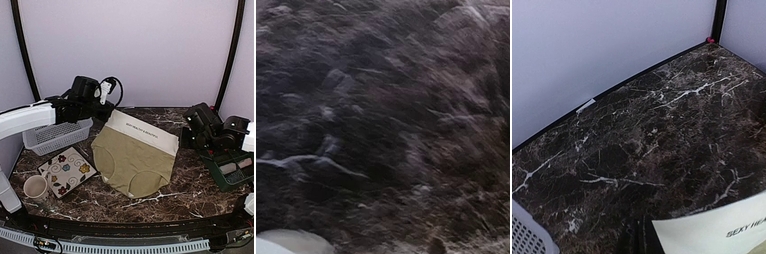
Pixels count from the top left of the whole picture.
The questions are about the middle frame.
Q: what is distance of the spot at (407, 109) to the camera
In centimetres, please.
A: 31.8 cm
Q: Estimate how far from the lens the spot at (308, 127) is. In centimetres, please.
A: 32.0 cm
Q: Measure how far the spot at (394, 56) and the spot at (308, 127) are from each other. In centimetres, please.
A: 12.4 cm
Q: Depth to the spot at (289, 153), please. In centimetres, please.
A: 31.1 cm
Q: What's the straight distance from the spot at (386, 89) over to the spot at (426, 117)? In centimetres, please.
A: 5.3 cm
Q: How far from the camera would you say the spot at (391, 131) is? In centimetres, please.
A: 31.1 cm
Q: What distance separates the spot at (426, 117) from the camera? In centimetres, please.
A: 31.3 cm
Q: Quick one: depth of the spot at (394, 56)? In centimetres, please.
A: 34.2 cm
